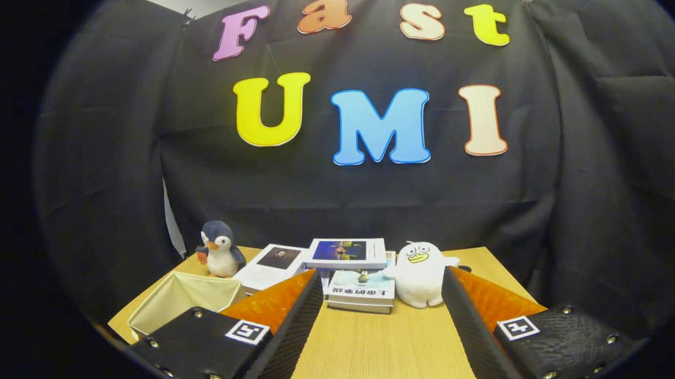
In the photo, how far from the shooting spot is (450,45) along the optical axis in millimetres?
709

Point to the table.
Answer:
[382, 364]

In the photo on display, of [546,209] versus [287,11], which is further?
[287,11]

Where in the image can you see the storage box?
(171, 302)

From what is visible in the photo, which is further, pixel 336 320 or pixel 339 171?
pixel 339 171

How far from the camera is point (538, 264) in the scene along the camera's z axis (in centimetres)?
76.1

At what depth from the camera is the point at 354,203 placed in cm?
94.2

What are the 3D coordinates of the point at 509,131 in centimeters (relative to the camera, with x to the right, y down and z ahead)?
(65.3, -25.9, 72.7)

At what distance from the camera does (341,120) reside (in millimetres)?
871

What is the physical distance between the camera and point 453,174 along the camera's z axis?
821mm

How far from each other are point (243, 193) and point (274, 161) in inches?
8.89

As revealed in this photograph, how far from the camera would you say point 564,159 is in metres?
0.64

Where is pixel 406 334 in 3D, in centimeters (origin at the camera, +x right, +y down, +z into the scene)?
(13.7, 38.5, 44.0)

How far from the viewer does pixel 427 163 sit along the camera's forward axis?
0.84 m

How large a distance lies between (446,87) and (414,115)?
7.23 inches

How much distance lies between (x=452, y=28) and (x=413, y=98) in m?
0.43

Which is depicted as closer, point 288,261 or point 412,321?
point 412,321

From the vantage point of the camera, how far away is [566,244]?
0.60m

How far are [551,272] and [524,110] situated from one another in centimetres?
81.4
